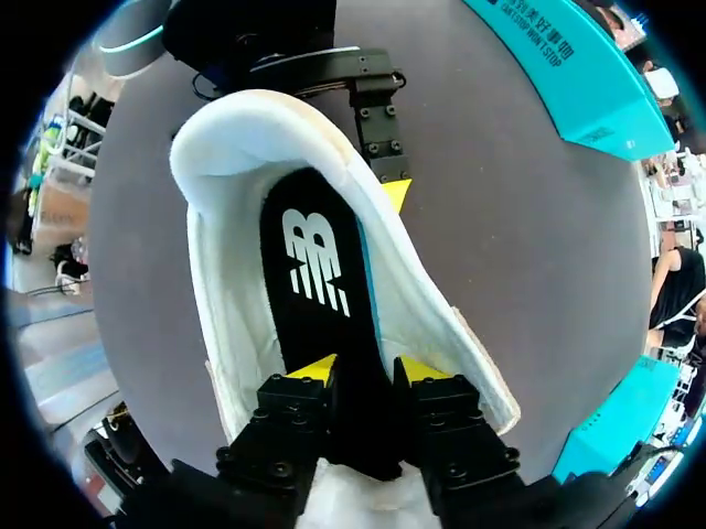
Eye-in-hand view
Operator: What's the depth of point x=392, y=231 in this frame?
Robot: 2.9 in.
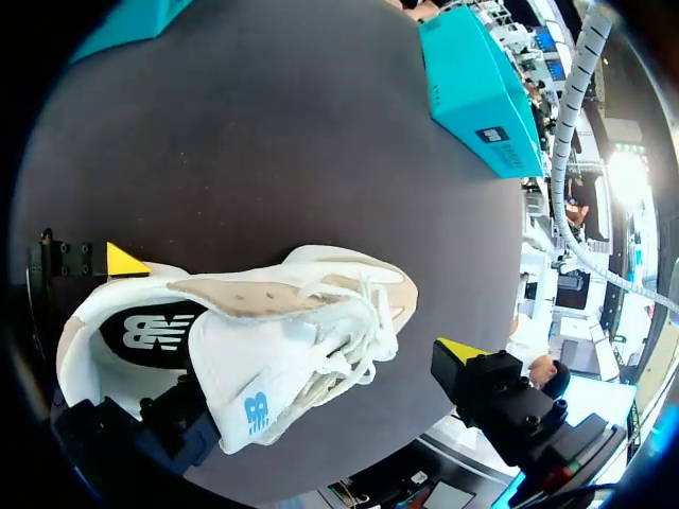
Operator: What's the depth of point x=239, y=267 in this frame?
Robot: 6.6 in.
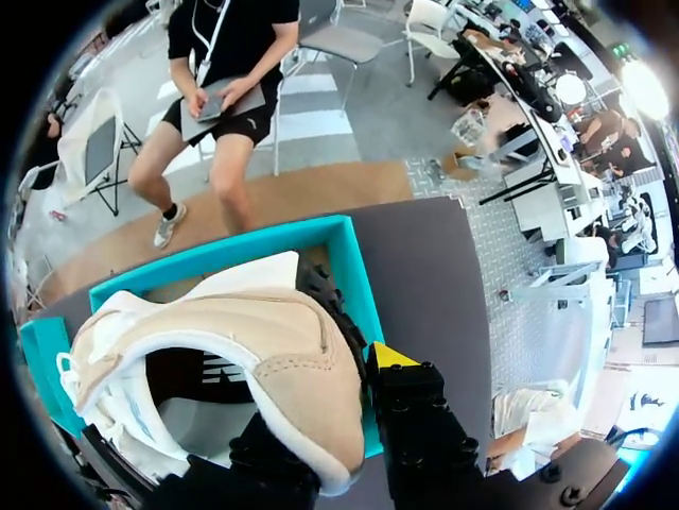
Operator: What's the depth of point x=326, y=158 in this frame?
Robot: 47.3 in.
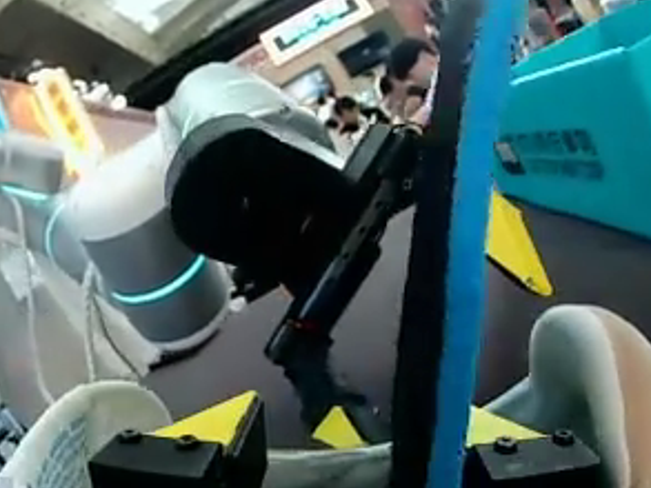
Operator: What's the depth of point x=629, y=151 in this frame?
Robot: 10.3 in.
